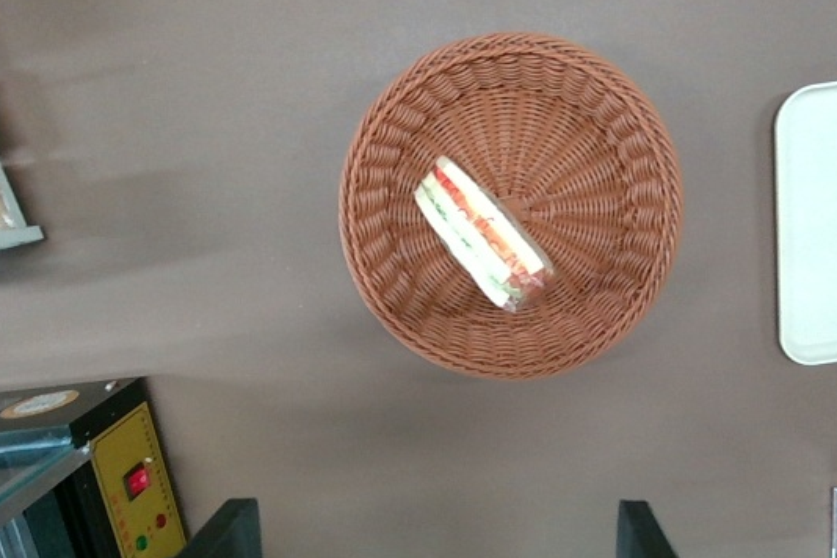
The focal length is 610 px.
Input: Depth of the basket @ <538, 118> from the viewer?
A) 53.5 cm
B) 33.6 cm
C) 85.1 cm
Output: A
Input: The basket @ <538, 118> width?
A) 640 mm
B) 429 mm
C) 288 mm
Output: C
